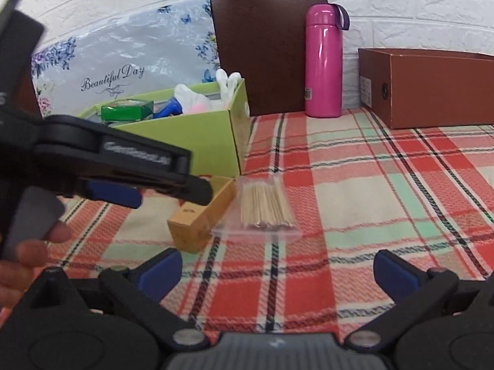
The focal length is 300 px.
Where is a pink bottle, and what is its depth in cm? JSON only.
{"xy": [326, 20], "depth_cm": 44.2}
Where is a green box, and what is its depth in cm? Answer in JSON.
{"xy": [216, 137], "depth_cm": 32.4}
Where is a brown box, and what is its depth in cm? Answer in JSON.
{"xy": [411, 88], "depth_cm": 38.1}
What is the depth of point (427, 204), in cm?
26.1
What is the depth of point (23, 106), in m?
0.566
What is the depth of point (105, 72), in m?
0.535
